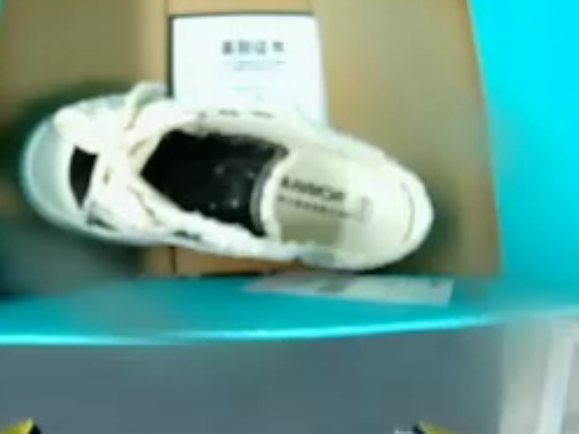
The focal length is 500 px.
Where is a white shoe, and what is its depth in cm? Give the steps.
Pixel: (139, 167)
Edge pixels: (218, 252), (237, 105)
Apparent size = √((237 - 218)² + (252 - 105)²) = 148 px
Actual size ≈ 7.8 cm
Distance = focal length × actual size / apparent size = 500 × 7.8 / 148 = 26.4 cm
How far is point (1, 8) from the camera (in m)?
0.334
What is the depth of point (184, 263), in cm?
34.4
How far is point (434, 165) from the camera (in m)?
0.340
